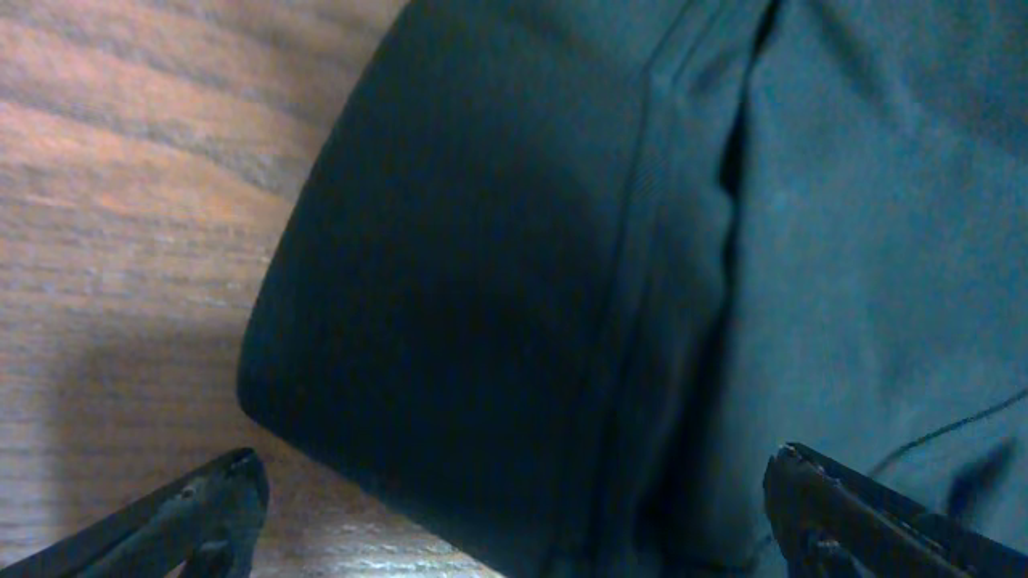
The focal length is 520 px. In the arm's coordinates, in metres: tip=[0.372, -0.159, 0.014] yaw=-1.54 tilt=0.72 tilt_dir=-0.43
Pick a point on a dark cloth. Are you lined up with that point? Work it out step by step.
Dark cloth: at (651, 262)
Where the gripper would land if it went straight down: (490, 464)
Error right in the picture ≈ 0.039 m
Error up in the picture ≈ 0.045 m
Picture right, in the arm's axes = (cos(yaw), sin(yaw)) = (cos(-1.54), sin(-1.54)) = (0.031, -1.000)
Picture up, in the arm's axes = (-sin(yaw), cos(yaw)) = (1.000, 0.031)
Move = error right × picture right + error up × picture up = 0.039 × (0.031, -1.000) + 0.045 × (1.000, 0.031) = (0.046, -0.038) m
New position = tip + move = (0.372, -0.159) + (0.046, -0.038) = (0.418, -0.197) m
Length of the move = √(0.046² + (-0.038)²) = 0.060 m
Lined up (within 0.02 m)? 0.060 ≥ 0.02, so no
